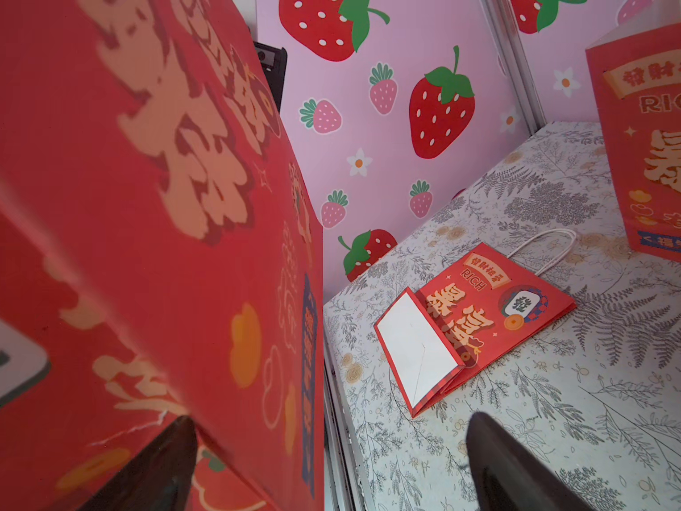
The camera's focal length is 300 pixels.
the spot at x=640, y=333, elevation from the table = 0.0cm
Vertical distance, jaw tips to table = 33.6cm
